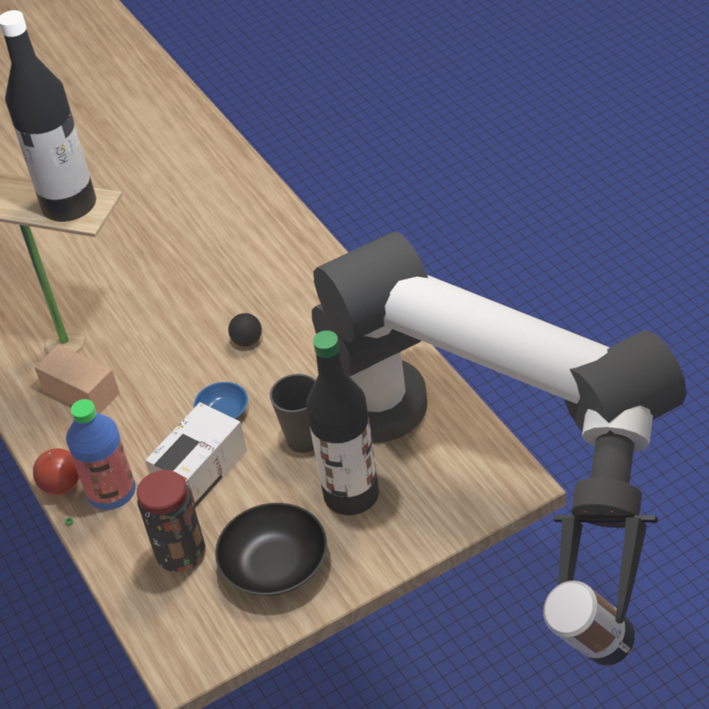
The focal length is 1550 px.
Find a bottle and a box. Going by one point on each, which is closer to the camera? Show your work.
Bottle: pixel (341, 433), depth ≈ 194.9 cm
Box: pixel (76, 378), depth ≈ 222.3 cm
Depths: 194.9 < 222.3
Closer to the camera: bottle
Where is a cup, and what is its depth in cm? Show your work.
Pixel: (293, 410)
Edge pixels: (291, 448), (292, 374)
Apparent size = √((292 − 291)² + (448 − 374)²) = 74 px
Physical size ≈ 10.5 cm
Distance from the camera = focal length × physical size ÷ apparent size = 1550 × 10.5 ÷ 74 = 219.9 cm
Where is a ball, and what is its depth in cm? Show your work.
Pixel: (244, 330)
Edge pixels: (228, 329), (261, 329)
Apparent size = 261 − 228 = 33 px
Physical size ≈ 4.9 cm
Distance from the camera = focal length × physical size ÷ apparent size = 1550 × 4.9 ÷ 33 = 230.2 cm
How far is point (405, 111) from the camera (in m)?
3.756
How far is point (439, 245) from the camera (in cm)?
342.1
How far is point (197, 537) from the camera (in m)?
2.011
